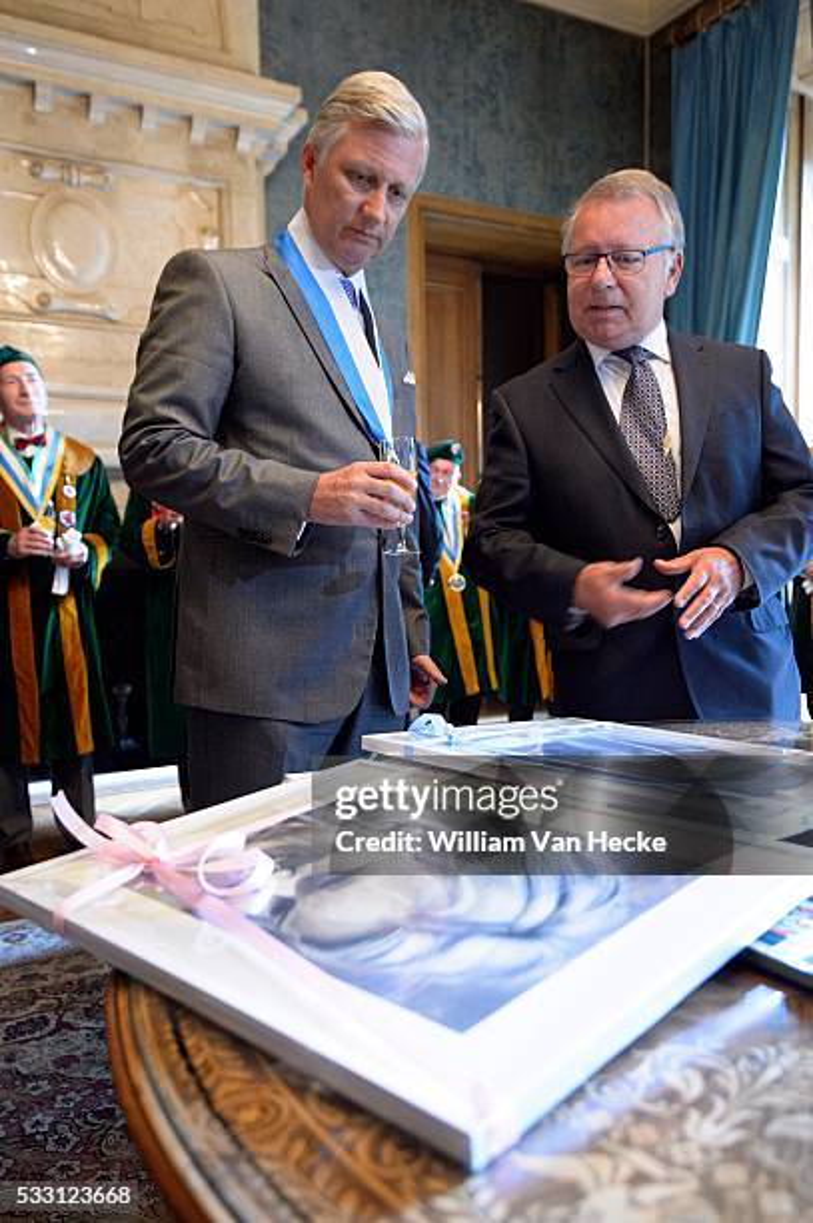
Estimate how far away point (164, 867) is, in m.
0.539
